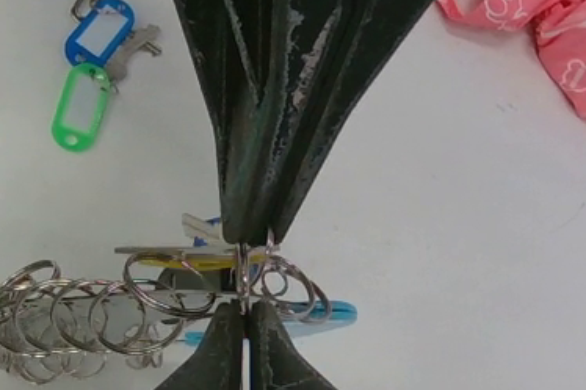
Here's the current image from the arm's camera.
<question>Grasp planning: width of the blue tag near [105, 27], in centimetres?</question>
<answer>around 2.2 centimetres</answer>
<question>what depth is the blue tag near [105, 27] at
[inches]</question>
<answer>around 12.8 inches</answer>
